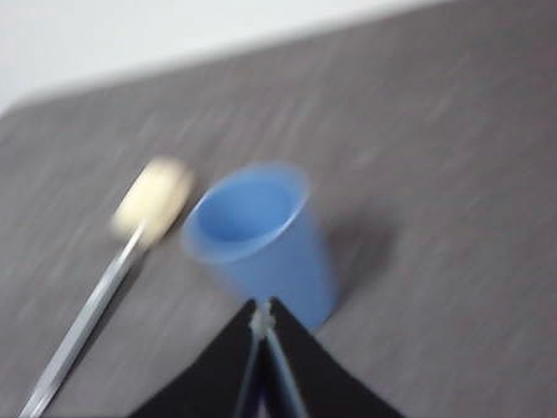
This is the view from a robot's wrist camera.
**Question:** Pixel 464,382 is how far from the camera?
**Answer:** 34 centimetres

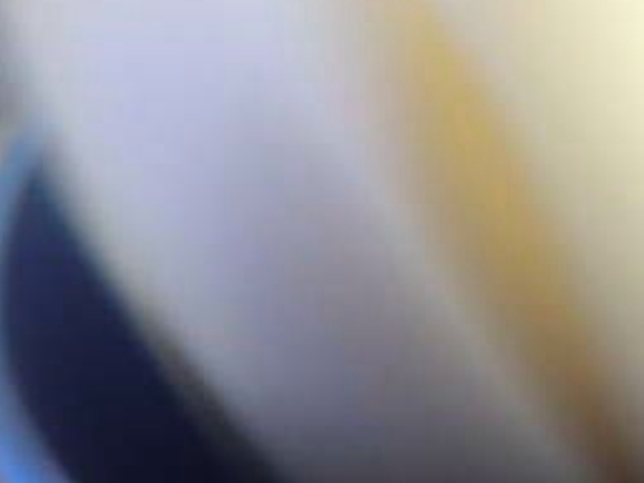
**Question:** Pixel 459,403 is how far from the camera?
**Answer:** 10 centimetres

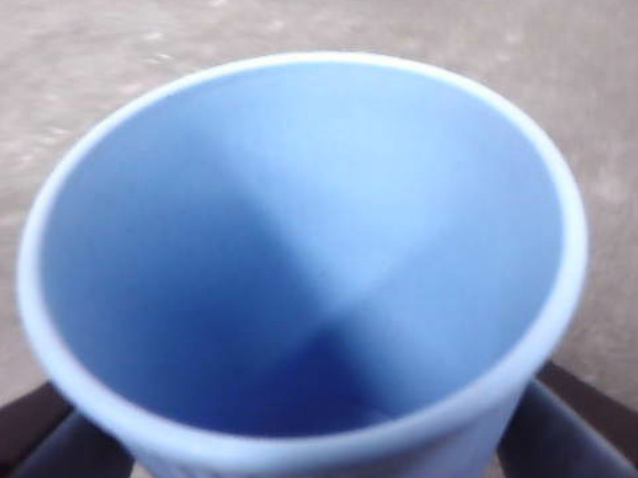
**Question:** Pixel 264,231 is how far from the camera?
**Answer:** 13 centimetres

